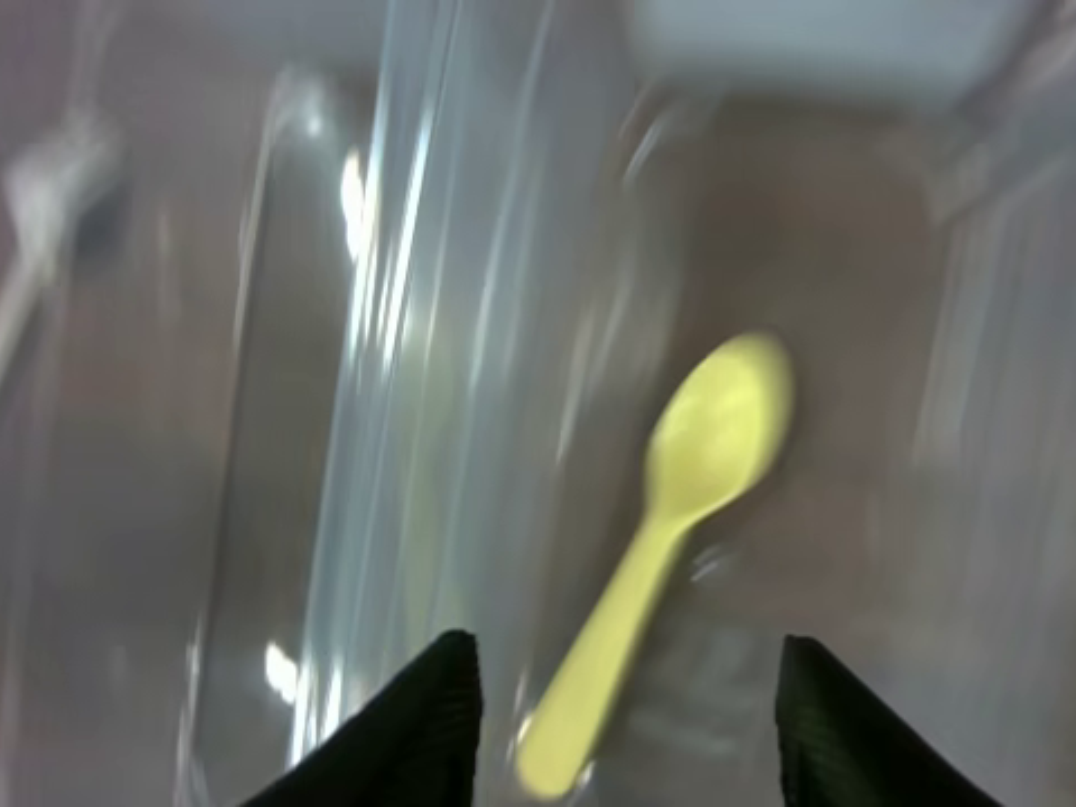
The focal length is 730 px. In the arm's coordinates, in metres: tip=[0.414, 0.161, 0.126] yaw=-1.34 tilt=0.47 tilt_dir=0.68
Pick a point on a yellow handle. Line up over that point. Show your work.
Yellow handle: at (568, 720)
Where the gripper would land: (722, 511)
Gap right in the picture ≈ -0.049 m
Gap up in the picture ≈ -0.071 m
Picture right, in the arm's axes = (cos(yaw), sin(yaw)) = (cos(-1.34), sin(-1.34)) = (0.229, -0.973)
Picture up, in the arm's axes = (-sin(yaw), cos(yaw)) = (0.973, 0.229)
Move = gap right * picture right + gap up * picture up = -0.049 * (0.229, -0.973) + (-0.071) * (0.973, 0.229) = (-0.080, 0.031) m
New position = tip + move = (0.414, 0.161) + (-0.080, 0.031) = (0.334, 0.192) m
Length of the move = sqrt((-0.080)^2 + 0.031^2) = 0.086 m
Lined up to begin with (within 0.02 m)? 0.086 >= 0.02, so no
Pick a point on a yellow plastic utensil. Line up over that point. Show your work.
Yellow plastic utensil: at (720, 427)
Where the gripper would land: (722, 511)
Gap right in the picture ≈ 0.001 m
Gap up in the picture ≈ 0.026 m
Picture right, in the arm's axes = (cos(yaw), sin(yaw)) = (cos(-1.34), sin(-1.34)) = (0.229, -0.973)
Picture up, in the arm's axes = (-sin(yaw), cos(yaw)) = (0.973, 0.229)
Move = gap right * picture right + gap up * picture up = 0.001 * (0.229, -0.973) + 0.026 * (0.973, 0.229) = (0.026, 0.005) m
New position = tip + move = (0.414, 0.161) + (0.026, 0.005) = (0.440, 0.166) m
Length of the move = sqrt(0.026^2 + 0.005^2) = 0.026 m
Lined up to begin with (within 0.02 m)? 0.026 >= 0.02, so no
